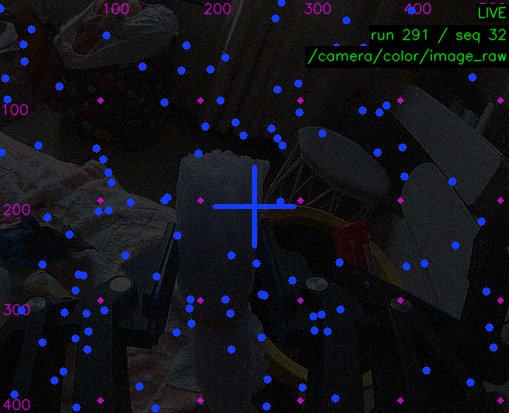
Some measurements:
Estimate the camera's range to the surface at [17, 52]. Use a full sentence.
The distance from the camera to the surface at [17, 52] is 788 mm.
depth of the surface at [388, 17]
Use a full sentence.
The range from the camera to the surface at [388, 17] is 947 mm.
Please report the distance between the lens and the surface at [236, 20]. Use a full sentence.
Judging by eye, the surface at [236, 20] is 951 mm from the camera.
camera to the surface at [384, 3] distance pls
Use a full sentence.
In this image, the depth of the surface at [384, 3] is roughly 896 mm.
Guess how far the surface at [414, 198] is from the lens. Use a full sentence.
The z-distance from the camera to the surface at [414, 198] is 716 mm.
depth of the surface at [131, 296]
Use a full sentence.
The z-distance from the camera to the surface at [131, 296] is 74 mm.
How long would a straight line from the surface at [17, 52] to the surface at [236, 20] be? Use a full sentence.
From the surface at [17, 52] to the surface at [236, 20] it is 1013 mm.
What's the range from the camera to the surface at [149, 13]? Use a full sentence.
Relative to the camera, the surface at [149, 13] sits at a depth of 820 mm.
